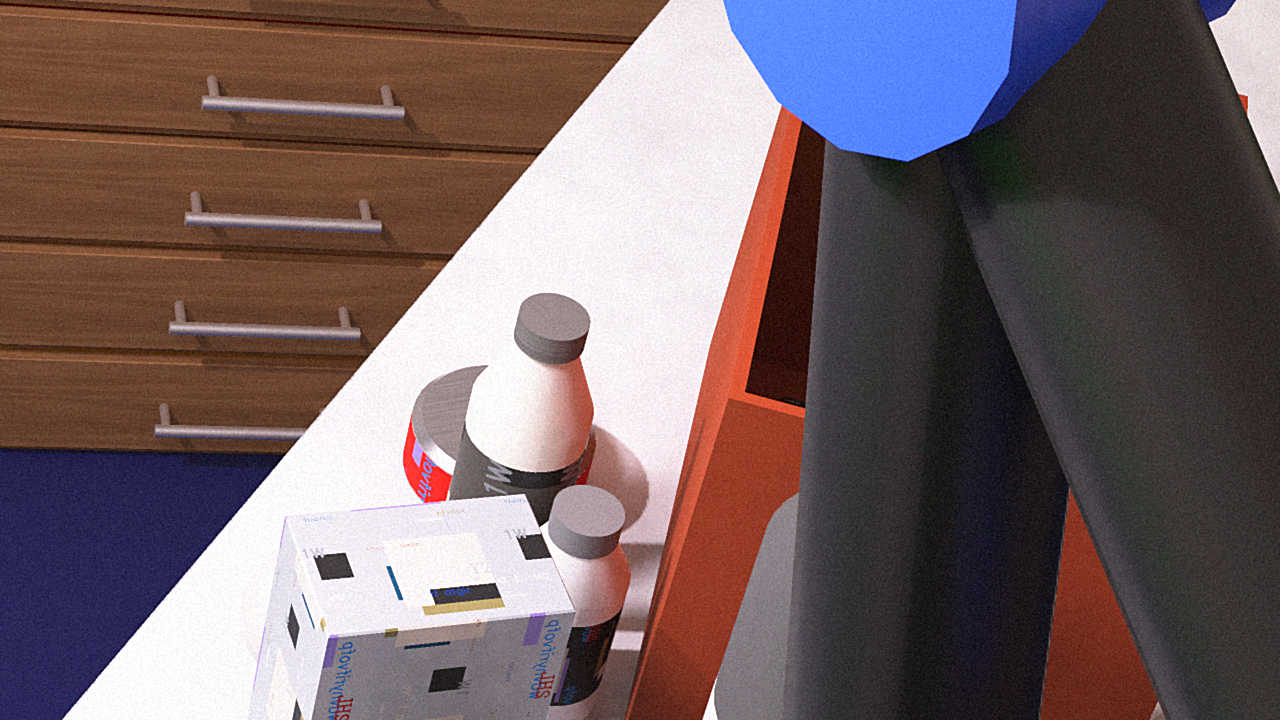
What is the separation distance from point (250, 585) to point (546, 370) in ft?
0.50

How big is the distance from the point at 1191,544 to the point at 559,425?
65.3 cm

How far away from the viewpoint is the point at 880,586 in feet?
2.29

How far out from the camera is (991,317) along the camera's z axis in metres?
0.66

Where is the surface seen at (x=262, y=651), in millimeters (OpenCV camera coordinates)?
(-146, 113, 1168)

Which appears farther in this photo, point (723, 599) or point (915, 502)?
point (723, 599)

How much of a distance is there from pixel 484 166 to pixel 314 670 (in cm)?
137.8

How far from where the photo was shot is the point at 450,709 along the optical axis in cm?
113.4

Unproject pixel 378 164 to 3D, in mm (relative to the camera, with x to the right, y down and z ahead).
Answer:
(-211, -157, 2432)

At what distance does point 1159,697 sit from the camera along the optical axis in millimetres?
640

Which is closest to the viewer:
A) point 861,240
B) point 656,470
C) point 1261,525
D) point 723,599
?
point 1261,525

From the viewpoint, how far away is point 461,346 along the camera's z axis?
145.5 centimetres

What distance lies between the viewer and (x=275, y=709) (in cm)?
115.6

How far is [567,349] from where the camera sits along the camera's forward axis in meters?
1.23

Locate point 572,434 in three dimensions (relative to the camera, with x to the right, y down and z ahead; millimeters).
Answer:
(-28, 31, 1255)

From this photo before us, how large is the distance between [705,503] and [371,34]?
1.25 m

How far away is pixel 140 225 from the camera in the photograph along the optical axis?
2.43 meters

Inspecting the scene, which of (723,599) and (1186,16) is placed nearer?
(1186,16)

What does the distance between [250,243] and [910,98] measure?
1.88 metres

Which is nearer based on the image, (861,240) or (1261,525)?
(1261,525)

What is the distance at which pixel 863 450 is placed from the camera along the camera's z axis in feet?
2.24

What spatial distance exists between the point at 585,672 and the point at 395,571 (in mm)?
171

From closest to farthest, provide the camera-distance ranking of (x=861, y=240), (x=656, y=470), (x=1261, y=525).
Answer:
(x=1261, y=525)
(x=861, y=240)
(x=656, y=470)
